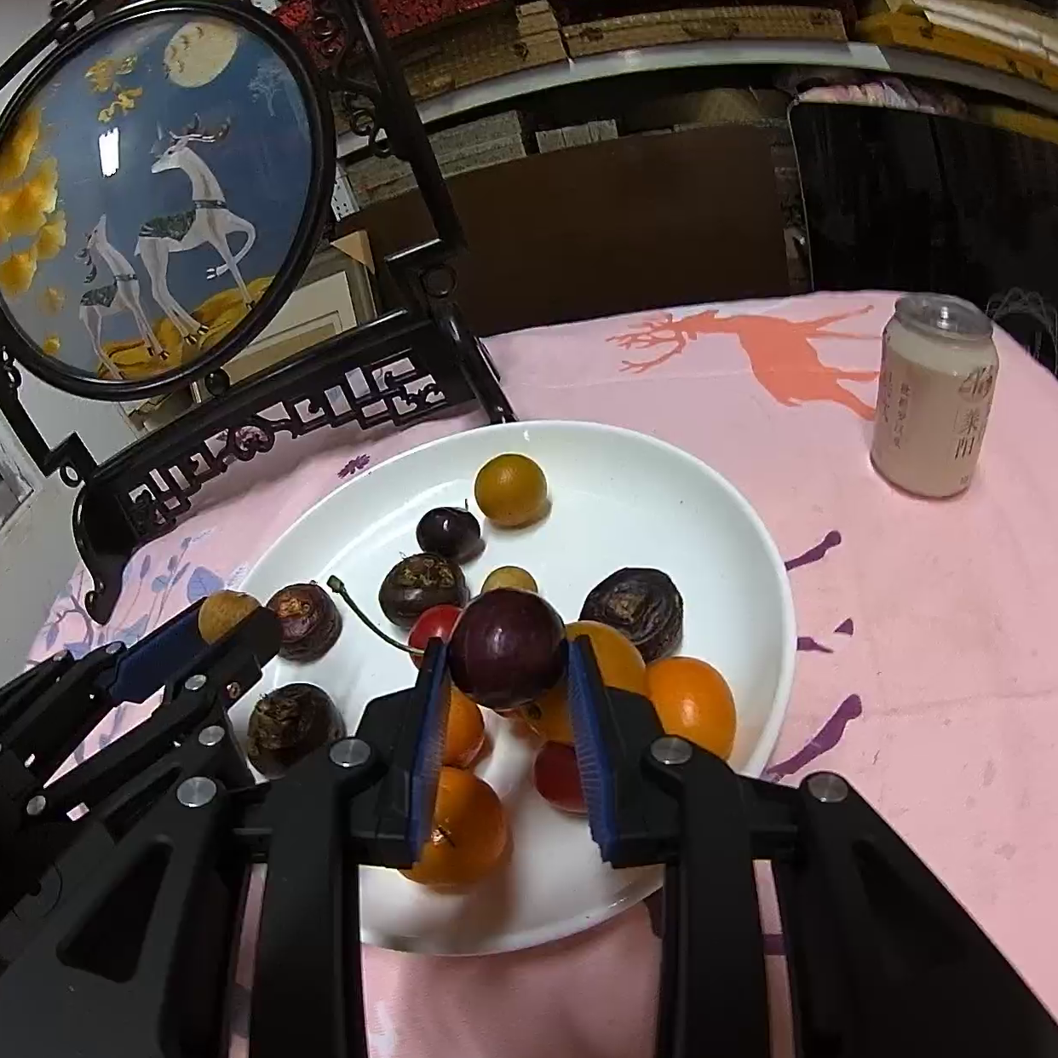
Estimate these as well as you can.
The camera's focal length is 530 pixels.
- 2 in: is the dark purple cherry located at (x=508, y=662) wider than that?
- no
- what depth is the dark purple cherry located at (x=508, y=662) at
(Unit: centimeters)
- about 11.3 cm
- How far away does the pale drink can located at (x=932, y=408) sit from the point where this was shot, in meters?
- about 0.178 m
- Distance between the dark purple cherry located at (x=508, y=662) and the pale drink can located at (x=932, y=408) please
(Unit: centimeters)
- about 21.9 cm
